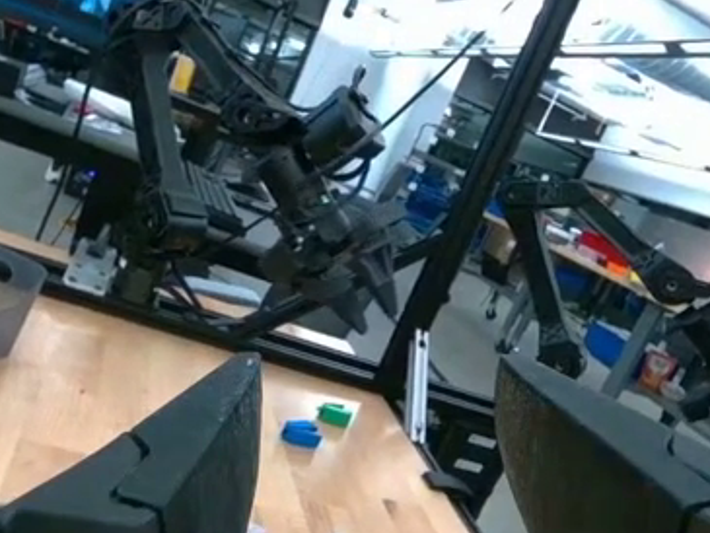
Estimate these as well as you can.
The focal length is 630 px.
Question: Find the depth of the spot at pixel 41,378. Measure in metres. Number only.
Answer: 0.547

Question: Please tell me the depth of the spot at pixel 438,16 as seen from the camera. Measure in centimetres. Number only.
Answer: 507.6

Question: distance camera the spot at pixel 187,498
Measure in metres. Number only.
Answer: 0.064

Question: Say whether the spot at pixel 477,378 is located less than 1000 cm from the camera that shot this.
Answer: Yes.

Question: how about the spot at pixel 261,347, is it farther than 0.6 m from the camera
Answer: Yes.

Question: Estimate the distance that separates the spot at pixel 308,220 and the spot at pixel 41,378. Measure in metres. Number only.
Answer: 0.287

